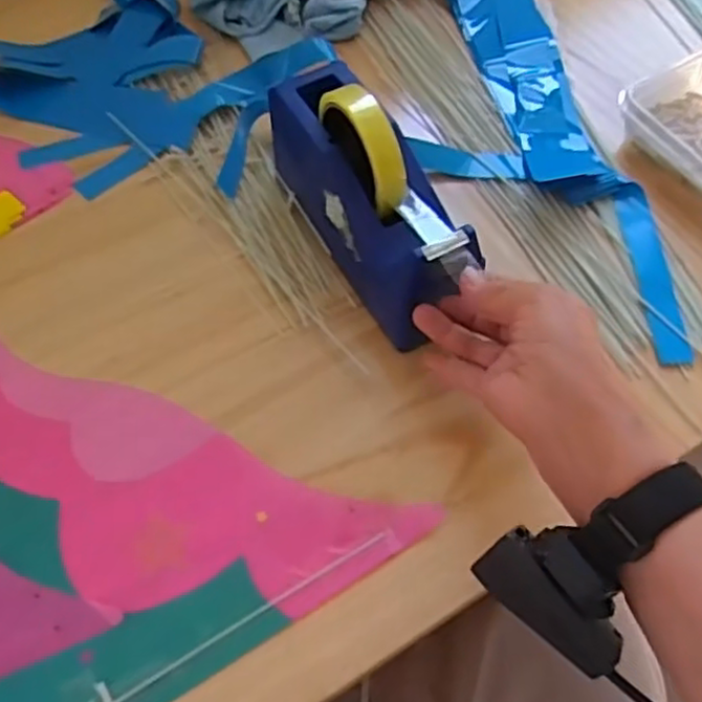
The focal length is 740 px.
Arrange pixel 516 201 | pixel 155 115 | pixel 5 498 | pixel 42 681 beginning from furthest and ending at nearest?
pixel 155 115, pixel 516 201, pixel 5 498, pixel 42 681

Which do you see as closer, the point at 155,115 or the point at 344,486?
the point at 344,486

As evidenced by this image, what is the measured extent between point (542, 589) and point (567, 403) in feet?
0.287

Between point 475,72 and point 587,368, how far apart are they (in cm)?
40.0

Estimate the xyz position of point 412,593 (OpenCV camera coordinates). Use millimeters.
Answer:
(38, 150, 455)

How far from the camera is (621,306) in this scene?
1.762 feet

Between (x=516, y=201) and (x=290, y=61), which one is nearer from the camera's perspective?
(x=516, y=201)

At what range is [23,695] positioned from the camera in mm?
424

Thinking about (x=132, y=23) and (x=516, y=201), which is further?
(x=132, y=23)

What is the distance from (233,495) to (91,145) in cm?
34.8

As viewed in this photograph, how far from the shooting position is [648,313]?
0.532 meters

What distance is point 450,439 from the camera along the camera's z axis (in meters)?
0.496

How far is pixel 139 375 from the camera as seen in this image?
535 mm

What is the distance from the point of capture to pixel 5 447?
19.74 inches

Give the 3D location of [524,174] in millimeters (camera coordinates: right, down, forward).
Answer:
(140, -143, 595)

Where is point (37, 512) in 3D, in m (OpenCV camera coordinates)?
(-0.205, 0.105, 0.479)

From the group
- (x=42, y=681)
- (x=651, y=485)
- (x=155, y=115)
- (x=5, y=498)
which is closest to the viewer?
(x=651, y=485)

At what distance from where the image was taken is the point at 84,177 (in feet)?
2.034

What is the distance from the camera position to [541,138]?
2.013ft

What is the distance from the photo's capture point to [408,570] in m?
0.459

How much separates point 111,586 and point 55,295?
23.1 centimetres

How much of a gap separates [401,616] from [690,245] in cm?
36.1

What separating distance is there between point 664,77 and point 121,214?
0.466 metres
